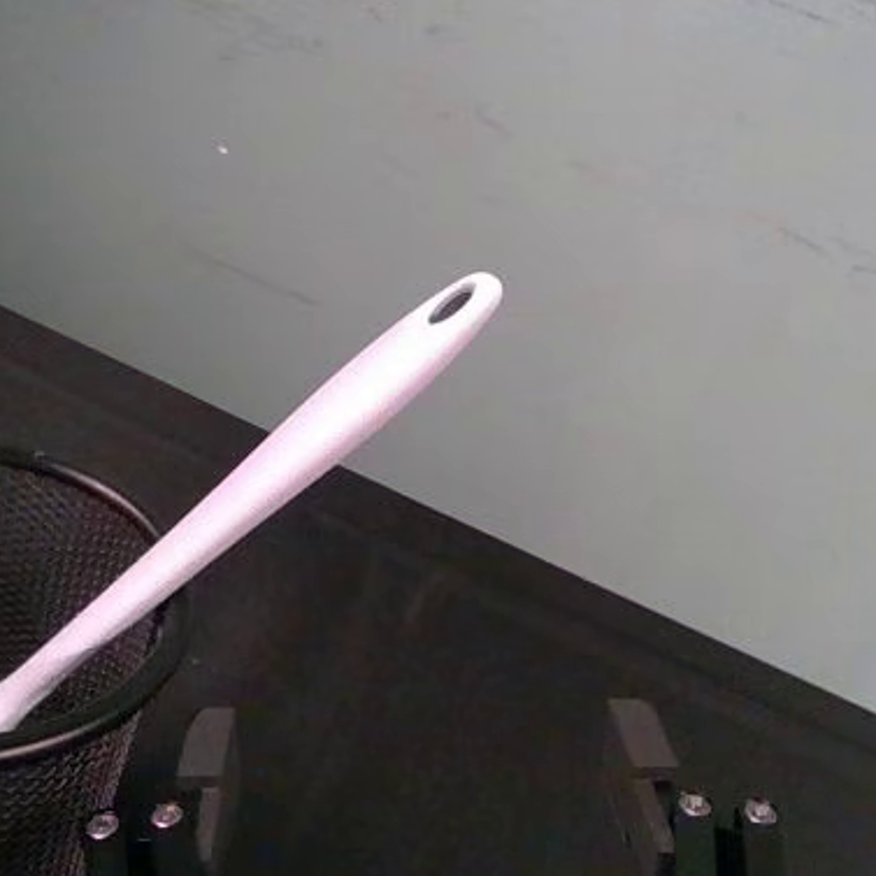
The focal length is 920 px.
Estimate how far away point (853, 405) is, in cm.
65.8
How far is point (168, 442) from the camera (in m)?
0.410
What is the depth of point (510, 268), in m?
0.697
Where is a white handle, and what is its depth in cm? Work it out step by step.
Pixel: (363, 396)
Edges: (13, 696), (498, 280)
Size in the image = √((498 - 13)² + (696 - 280)²) = 639 px
Real size ≈ 12.1 cm
Depth = focal length · real size / size in the image = 920 · 12.1 / 639 = 17.4 cm
